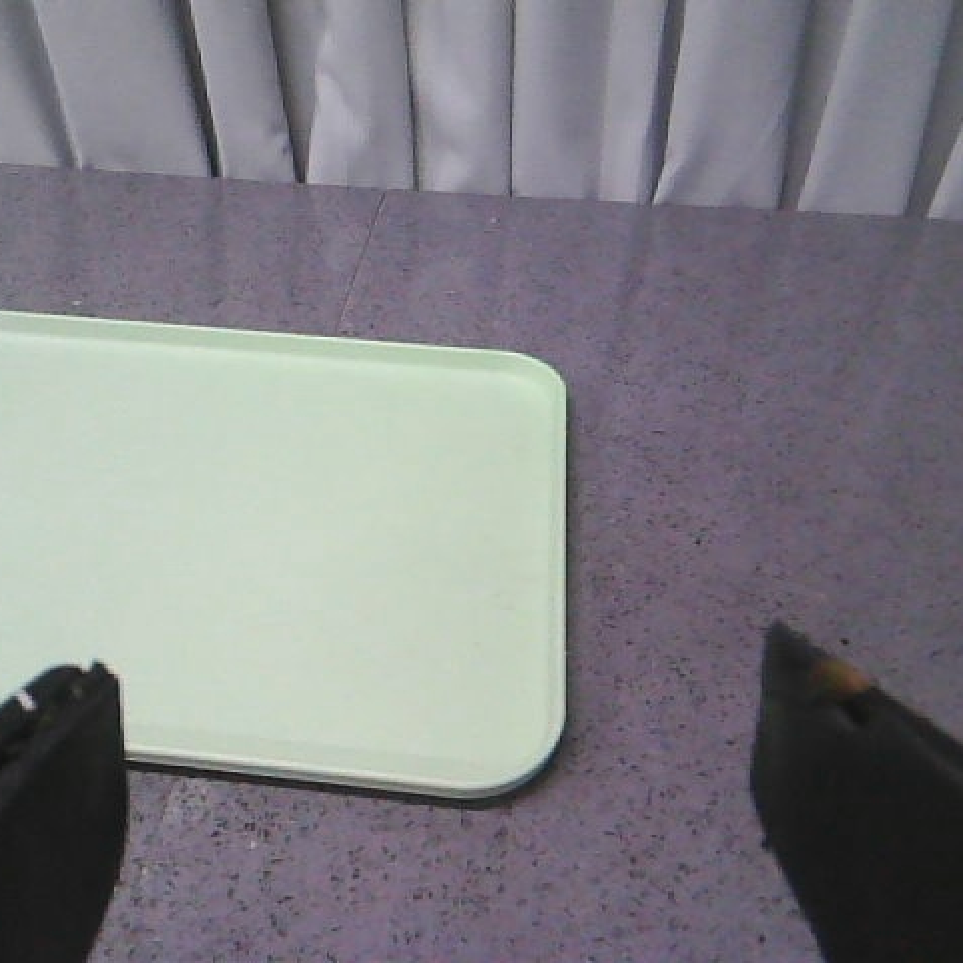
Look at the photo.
Prompt: Robot, how far are your fingertips from the tray @ [301, 536]?
Response: 30.3 centimeters

